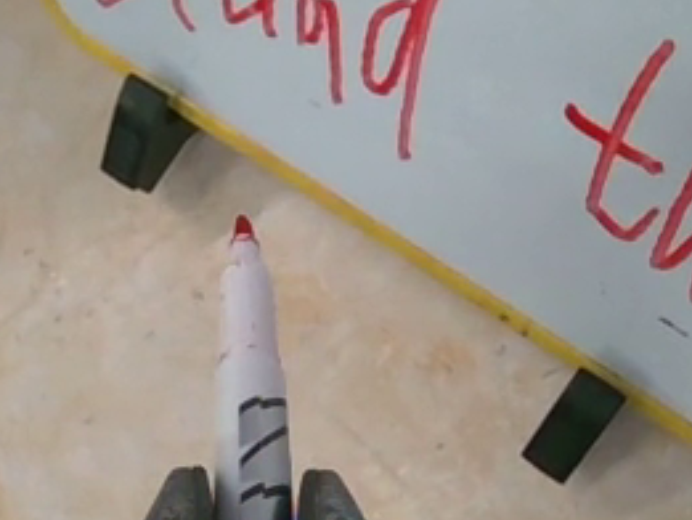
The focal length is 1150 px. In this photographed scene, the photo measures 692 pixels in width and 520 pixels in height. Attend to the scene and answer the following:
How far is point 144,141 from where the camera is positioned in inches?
12.55

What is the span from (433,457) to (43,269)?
13.7cm

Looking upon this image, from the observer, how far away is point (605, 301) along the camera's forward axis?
0.268 metres

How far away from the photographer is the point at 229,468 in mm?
136

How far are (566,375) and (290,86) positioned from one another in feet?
0.344

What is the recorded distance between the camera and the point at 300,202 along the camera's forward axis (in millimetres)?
339

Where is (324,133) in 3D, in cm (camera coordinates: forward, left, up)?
(29.6, 0.6, 3.2)

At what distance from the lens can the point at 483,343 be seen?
31.5 cm

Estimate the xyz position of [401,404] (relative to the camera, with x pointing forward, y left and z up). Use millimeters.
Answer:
(317, -15, -40)

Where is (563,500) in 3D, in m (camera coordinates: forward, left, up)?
(0.300, -0.057, -0.063)

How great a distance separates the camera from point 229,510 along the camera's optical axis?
0.404ft

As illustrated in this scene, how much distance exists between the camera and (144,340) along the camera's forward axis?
1.122 ft

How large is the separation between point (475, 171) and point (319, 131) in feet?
0.151

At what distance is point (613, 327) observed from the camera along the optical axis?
271 millimetres

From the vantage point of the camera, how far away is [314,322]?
0.329 m

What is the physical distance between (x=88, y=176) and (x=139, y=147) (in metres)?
0.048
